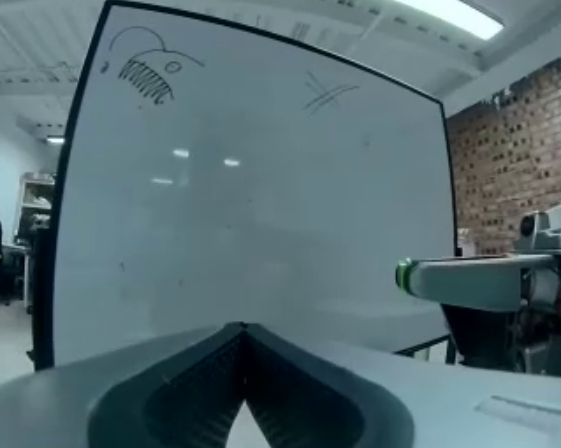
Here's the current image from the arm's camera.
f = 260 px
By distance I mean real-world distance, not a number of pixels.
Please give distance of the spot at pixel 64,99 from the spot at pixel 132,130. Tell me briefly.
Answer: Looks like 331.3 cm.
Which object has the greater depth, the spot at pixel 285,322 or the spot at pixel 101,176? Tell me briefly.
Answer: the spot at pixel 285,322
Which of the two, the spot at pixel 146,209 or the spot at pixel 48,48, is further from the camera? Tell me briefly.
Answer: The spot at pixel 48,48, I'd say.
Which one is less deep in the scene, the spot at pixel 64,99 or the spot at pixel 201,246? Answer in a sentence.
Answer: The closer one is the spot at pixel 201,246.
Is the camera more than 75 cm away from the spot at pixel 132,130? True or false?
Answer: false
